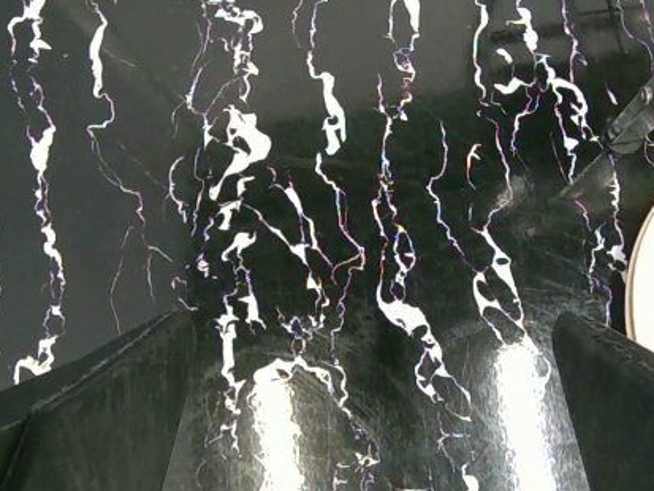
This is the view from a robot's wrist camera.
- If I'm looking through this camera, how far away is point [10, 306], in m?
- Roughly 0.374m.
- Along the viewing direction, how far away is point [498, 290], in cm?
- Roughly 34.2cm.
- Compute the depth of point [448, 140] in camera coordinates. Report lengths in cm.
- Roughly 36.2cm.
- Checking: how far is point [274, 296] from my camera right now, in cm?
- Roughly 35.6cm.
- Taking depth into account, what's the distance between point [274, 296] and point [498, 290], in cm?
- Roughly 12.7cm.
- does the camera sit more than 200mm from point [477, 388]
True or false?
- True.
